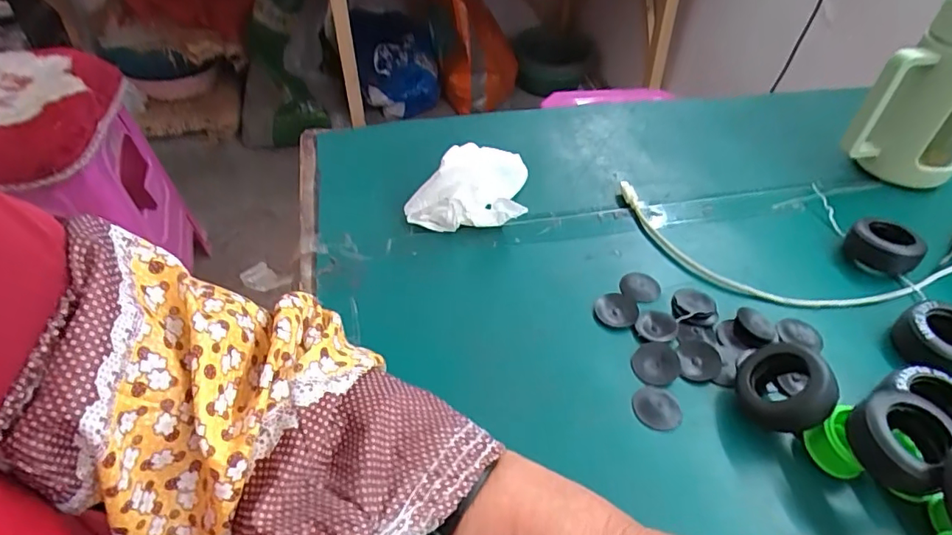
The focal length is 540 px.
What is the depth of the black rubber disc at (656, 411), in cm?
31.9
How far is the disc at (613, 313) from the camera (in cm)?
36.4
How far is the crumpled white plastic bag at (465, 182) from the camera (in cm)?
42.0
